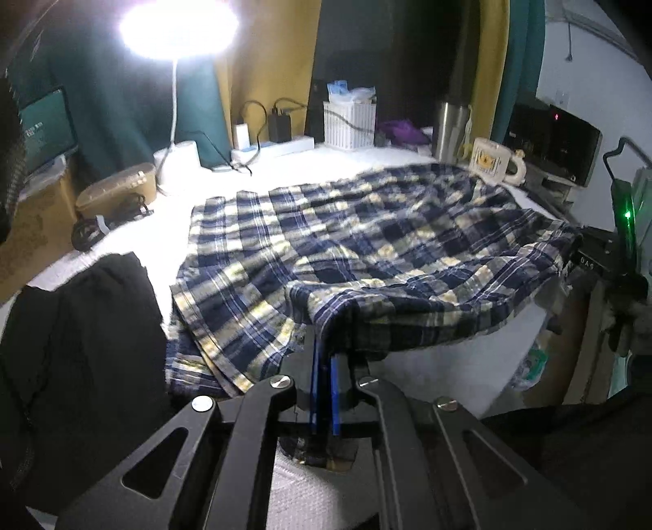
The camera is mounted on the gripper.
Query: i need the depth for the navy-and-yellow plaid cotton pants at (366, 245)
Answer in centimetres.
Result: Around 23.6 cm.
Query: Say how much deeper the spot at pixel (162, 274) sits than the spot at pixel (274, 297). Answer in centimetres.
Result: Something like 3.7 cm.
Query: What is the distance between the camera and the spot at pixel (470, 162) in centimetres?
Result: I'd say 49.4 cm.
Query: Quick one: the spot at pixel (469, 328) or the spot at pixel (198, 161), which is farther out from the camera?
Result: The spot at pixel (198, 161) is farther.
